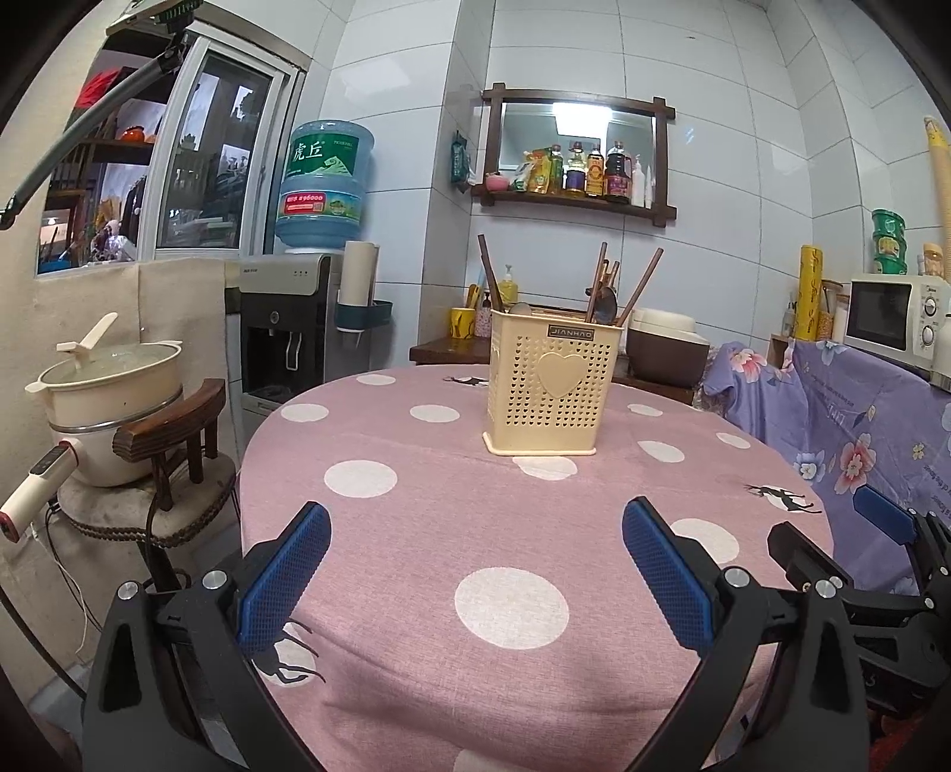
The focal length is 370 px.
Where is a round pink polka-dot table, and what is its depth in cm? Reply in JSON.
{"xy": [416, 535], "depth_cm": 25.6}
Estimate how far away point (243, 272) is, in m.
0.841
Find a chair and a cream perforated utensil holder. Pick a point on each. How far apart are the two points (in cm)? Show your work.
Chair: pixel (172, 439), depth ≈ 33.7 cm
Cream perforated utensil holder: pixel (549, 385), depth ≈ 38.5 cm
Offset across the image ≈ 46.3 cm
Depth offset = 38.5 − 33.7 = 4.8 cm
Distance = √(offset across the image² + depth offset²) = √(46.3² + 4.8²) = 46.5 cm
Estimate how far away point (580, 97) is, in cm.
102.1
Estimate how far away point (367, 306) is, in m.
0.889
